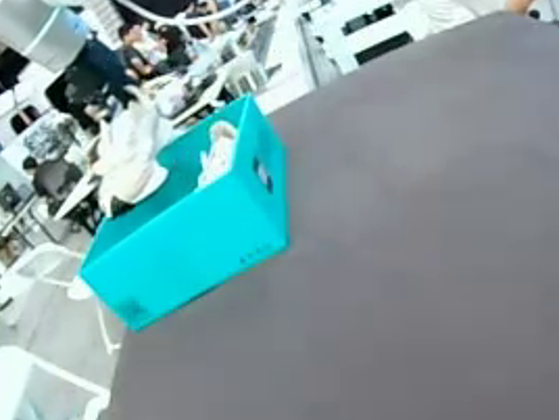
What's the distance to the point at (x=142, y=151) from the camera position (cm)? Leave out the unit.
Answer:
69.5
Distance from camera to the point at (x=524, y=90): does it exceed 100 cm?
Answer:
no
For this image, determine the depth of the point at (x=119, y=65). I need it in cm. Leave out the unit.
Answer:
72.6
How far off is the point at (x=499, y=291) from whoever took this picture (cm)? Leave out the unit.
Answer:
35.8
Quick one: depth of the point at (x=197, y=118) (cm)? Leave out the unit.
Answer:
228.7
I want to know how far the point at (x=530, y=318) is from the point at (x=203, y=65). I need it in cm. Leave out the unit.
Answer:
346.4
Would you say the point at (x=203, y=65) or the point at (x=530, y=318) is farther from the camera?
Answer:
point at (x=203, y=65)
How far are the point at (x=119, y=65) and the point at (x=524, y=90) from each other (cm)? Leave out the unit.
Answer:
68.0
